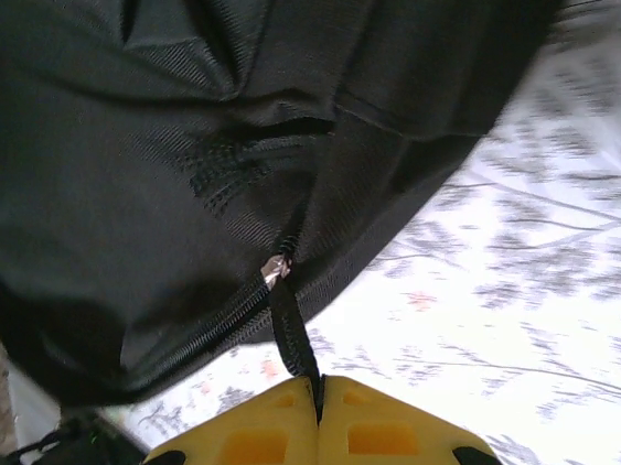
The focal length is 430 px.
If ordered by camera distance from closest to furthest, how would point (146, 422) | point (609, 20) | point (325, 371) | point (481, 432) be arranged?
point (609, 20)
point (481, 432)
point (325, 371)
point (146, 422)

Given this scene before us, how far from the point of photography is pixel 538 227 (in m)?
0.170

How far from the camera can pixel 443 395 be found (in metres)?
0.207

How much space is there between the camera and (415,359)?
21.4cm

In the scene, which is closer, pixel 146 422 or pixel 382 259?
pixel 382 259

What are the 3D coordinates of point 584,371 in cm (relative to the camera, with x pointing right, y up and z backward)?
(10.9, -5.5, -16.9)

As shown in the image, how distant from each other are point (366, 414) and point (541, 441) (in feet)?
0.506

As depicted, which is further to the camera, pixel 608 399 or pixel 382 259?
pixel 382 259

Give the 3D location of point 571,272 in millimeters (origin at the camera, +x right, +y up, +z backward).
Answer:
(102, -16, -166)

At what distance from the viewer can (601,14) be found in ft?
0.483

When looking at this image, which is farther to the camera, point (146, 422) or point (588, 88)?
point (146, 422)

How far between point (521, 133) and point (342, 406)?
13.9cm

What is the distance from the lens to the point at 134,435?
0.420m

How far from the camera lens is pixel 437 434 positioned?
0.217 feet

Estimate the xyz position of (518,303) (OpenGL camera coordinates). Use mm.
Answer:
(88, -30, -180)

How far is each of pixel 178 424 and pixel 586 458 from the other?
0.999ft

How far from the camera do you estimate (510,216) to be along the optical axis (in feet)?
0.578

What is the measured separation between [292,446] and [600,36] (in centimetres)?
16.7

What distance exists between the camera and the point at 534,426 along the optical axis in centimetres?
18.4

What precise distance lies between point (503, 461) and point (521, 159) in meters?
0.137

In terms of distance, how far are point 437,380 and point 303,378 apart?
5.63 inches

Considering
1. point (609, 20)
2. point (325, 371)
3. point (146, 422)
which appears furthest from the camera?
point (146, 422)

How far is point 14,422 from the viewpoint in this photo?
0.661 m
